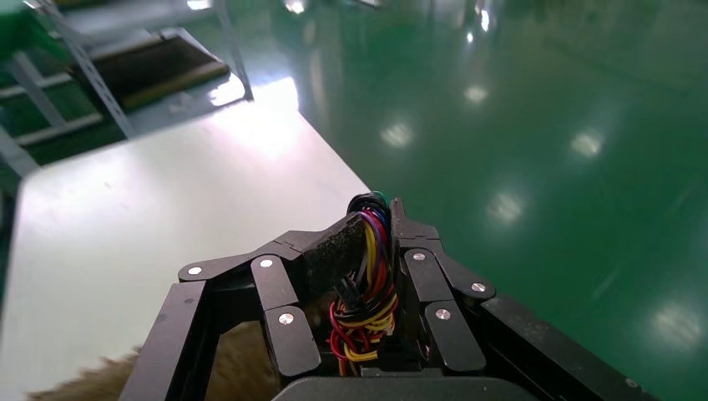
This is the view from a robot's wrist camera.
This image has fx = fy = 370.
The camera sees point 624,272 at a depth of 129.8 centimeters.
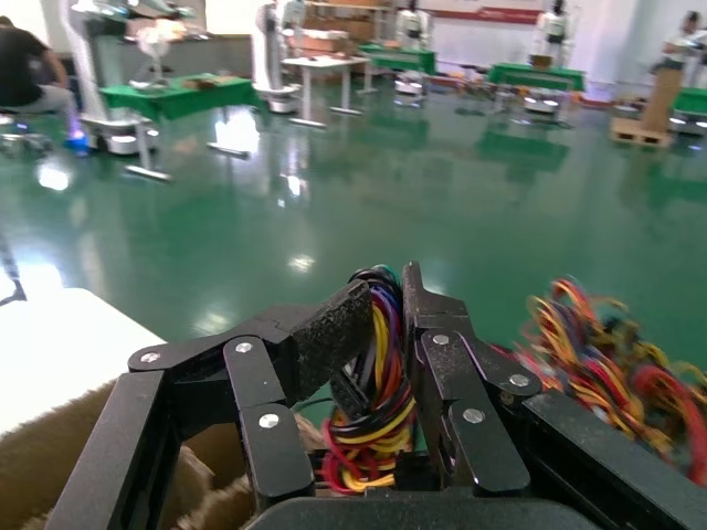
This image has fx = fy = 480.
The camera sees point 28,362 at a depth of 101.7 centimeters.
